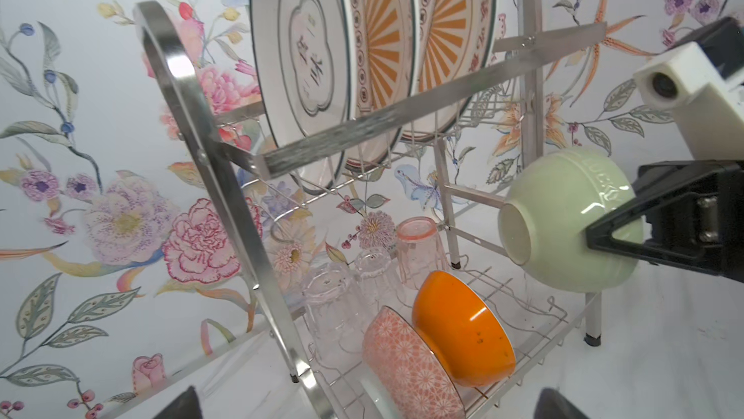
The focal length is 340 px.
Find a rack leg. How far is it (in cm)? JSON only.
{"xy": [591, 342], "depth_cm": 40.7}
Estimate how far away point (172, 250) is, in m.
0.527
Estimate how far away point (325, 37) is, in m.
0.244
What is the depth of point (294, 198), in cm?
61.7
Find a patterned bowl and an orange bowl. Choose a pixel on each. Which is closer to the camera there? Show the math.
Patterned bowl: pixel (409, 371), depth ≈ 27.5 cm
Orange bowl: pixel (456, 322), depth ≈ 30.3 cm
Compare the depths: 27.5 < 30.3
Closer to the camera: patterned bowl
